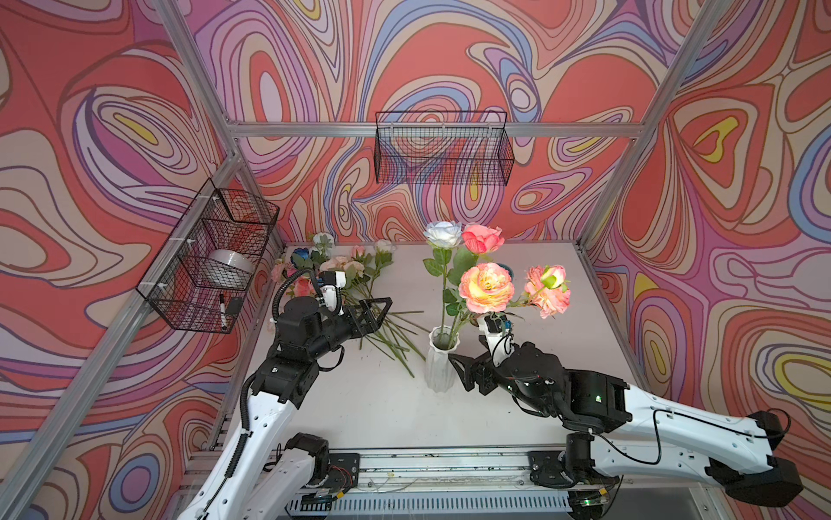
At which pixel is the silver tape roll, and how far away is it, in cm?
(230, 259), 74.4 cm
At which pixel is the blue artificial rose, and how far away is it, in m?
(303, 252), 1.081 m
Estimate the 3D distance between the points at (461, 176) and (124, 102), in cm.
85.3
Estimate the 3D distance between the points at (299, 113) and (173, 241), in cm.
47.8
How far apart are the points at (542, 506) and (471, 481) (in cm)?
16.0
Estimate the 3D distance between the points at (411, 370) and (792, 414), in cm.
77.0
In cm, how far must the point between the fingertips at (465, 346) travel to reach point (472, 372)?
9.7
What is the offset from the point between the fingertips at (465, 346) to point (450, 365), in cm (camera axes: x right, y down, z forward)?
-2.3, 6.2, 7.4
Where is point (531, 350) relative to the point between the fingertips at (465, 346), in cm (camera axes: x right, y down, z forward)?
7.3, -3.5, -18.4
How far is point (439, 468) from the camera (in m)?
0.758
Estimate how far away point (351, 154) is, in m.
1.007
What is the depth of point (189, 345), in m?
0.778
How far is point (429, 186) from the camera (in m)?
1.112
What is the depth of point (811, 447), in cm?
54.2
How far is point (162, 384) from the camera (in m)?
0.687
